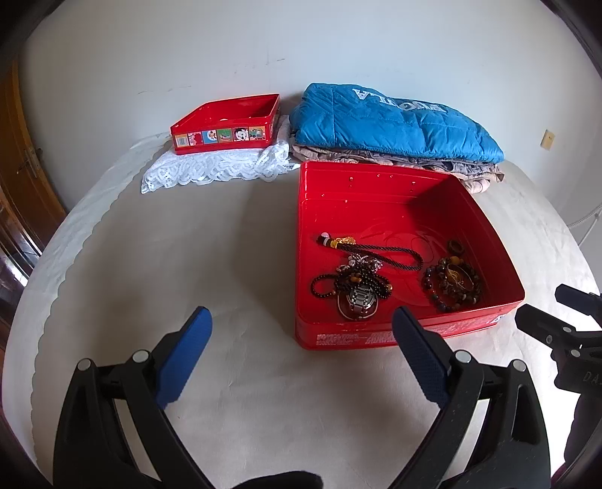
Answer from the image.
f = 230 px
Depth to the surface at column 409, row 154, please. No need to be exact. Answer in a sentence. The estimated depth of the surface at column 409, row 154 from the camera is 37 cm.
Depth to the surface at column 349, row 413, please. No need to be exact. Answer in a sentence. The estimated depth of the surface at column 349, row 413 from the camera is 16 cm.
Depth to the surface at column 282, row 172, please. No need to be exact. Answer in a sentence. The estimated depth of the surface at column 282, row 172 from the camera is 40 cm.
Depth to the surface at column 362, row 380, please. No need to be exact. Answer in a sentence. The estimated depth of the surface at column 362, row 380 from the camera is 18 cm.
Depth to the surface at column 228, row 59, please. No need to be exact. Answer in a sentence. The estimated depth of the surface at column 228, row 59 from the camera is 46 cm.
